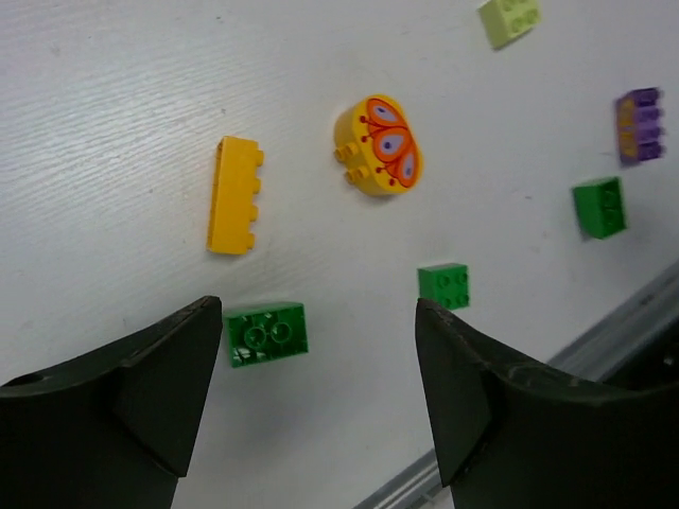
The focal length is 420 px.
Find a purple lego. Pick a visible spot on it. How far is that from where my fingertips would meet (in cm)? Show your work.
Where the fingertips would meet: pixel (316, 305), depth ≈ 14.9 cm
Purple lego: pixel (638, 111), depth ≈ 36.0 cm
Ahead = object depth - fingertip depth = 36.0 - 14.9 = 21.1 cm
Right of the fingertips ≈ 27.4 cm
Down from the fingertips ≈ -14.5 cm
Distance = √(ahead² + right² + down²) = √(21.1² + 27.4² + (-14.5)²) = 37.5 cm
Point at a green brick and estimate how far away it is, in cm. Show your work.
Pixel: (265, 333)
Opposite edges: (229, 339), (304, 326)
Apparent span = √((304 - 229)² + (339 - 326)²) = 76 px
Real span ≈ 4.6 cm
Distance from the camera = focal length · real span / apparent span = 420 · 4.6 / 76 = 25.4 cm
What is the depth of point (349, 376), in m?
0.30
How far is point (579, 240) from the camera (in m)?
0.37
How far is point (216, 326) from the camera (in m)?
0.15
